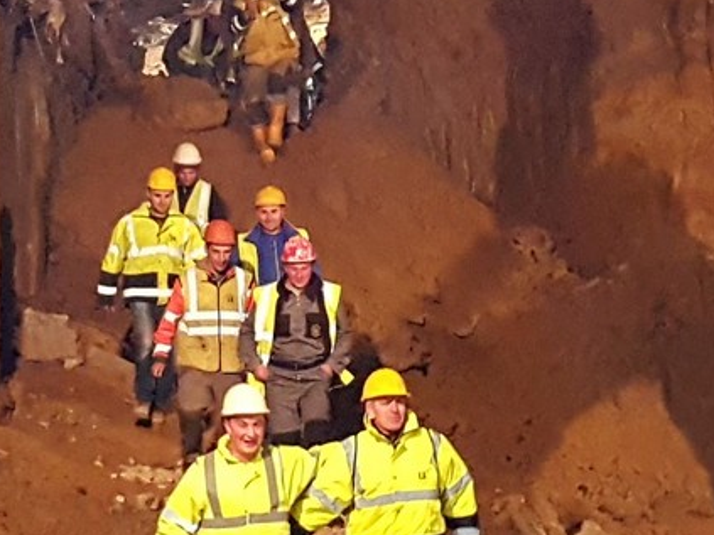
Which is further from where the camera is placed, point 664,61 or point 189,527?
point 664,61

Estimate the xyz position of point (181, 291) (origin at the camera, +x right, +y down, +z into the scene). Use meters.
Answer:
(-1.19, 0.17, 10.54)

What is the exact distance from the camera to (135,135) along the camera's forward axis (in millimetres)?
14651

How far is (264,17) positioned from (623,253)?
4.40 meters

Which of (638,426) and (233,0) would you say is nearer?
(638,426)

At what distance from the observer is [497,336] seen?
1243 centimetres

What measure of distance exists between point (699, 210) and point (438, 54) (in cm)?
386

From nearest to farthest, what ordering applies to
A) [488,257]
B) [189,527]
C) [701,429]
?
[189,527]
[701,429]
[488,257]

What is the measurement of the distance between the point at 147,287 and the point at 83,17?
443 cm

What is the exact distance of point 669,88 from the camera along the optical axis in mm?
12238

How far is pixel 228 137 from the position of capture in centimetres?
1484

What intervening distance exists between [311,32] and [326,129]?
1.03m

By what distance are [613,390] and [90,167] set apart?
5598 mm

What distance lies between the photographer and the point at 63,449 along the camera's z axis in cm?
1084

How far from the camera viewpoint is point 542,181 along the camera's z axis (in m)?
13.4

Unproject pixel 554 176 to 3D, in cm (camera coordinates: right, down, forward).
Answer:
(174, -80, 1322)

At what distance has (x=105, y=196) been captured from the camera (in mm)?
14166

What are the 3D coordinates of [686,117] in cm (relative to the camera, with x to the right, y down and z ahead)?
(266, -122, 1210)

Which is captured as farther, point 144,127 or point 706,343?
point 144,127

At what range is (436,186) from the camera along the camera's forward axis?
14.1 meters

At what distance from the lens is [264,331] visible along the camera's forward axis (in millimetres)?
10023

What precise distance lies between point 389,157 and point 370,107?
35.0 inches

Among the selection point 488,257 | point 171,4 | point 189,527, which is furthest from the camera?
point 171,4
